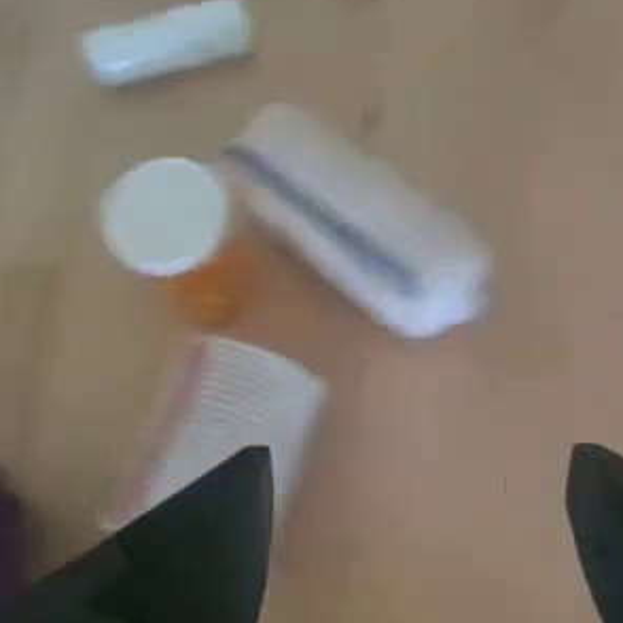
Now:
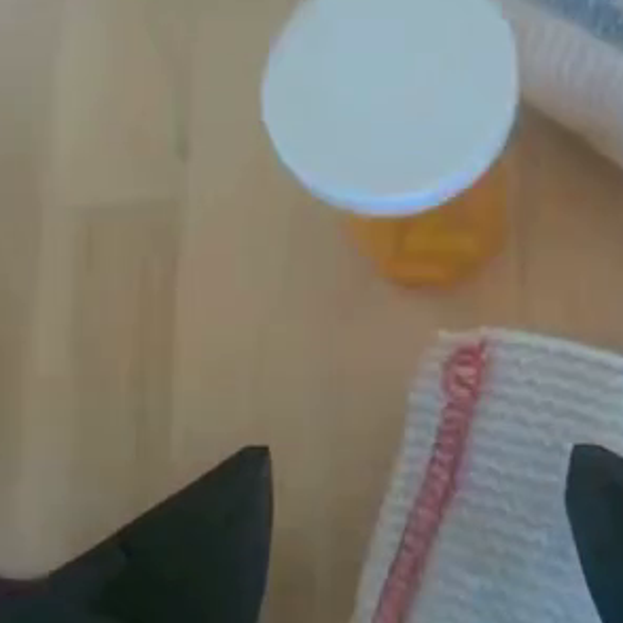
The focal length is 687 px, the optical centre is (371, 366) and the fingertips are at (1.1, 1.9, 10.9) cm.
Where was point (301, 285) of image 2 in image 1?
[131, 315]
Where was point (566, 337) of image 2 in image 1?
[257, 346]
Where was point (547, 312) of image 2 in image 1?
[267, 339]
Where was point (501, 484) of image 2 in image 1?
[207, 411]
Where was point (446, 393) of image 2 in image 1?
[185, 367]
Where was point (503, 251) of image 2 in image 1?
[249, 307]
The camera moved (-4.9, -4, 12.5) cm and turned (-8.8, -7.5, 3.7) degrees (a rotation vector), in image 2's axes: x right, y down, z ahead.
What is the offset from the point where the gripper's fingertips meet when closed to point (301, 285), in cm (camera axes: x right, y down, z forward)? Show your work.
In image 1: (131, 315)
Lens distortion: small
With the camera's turn undone = (131, 315) rotated by (8.8, 7.5, -3.7) degrees = (218, 223)
Shift in x = 218 − 301 = -83 px
Pixels from centre = 218 − 371 = -153 px
Depth = (focal length × move right − pixels from centre × move ahead) ÷ shift = (687 × (-4.9) − (-153) × 12.5) ÷ (-83) = (-3366.3 − (-1912.5)) ÷ (-83) = -1453.8 ÷ (-83) = 17.5 cm
Right of the camera = (x − centre x) × depth ÷ focal length = (301 − 371) × 17.5 ÷ 687 = -1.8 cm
Down from the camera = (y − centre y) × depth ÷ focal length = (285 − 366) × 17.5 ÷ 687 = -2.1 cm
Offset = (right, down, depth) − fingertips = (-1.8, -2.1, 17.5) − (1.1, 1.9, 10.9) = (-2.9, -4.0, 6.6) cm
Would the fingertips close on that exact spot? no
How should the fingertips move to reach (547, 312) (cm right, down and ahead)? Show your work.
In image 1: (267, 339)
Lens distortion: small
With the camera's turn undone = (267, 339) rotated by (8.8, 7.5, -3.7) degrees = (352, 237)
Shift in x = 352 − 547 = -195 px
Pixels from centre = 352 − 371 = -19 px
Depth = (focal length × move right − pixels from centre × move ahead) ÷ shift = (687 × (-4.9) − (-19) × 12.5) ÷ (-195) = (-3366.3 − (-237.5)) ÷ (-195) = -3128.8 ÷ (-195) = 16.0 cm
Right of the camera = (x − centre x) × depth ÷ focal length = (547 − 371) × 16.0 ÷ 687 = 4.1 cm
Down from the camera = (y − centre y) × depth ÷ focal length = (312 − 366) × 16.0 ÷ 687 = -1.3 cm
Offset = (right, down, depth) − fingertips = (4.1, -1.3, 16.0) − (1.1, 1.9, 10.9) = (3.0, -3.2, 5.1) cm
Would the fingertips close on that exact spot? no
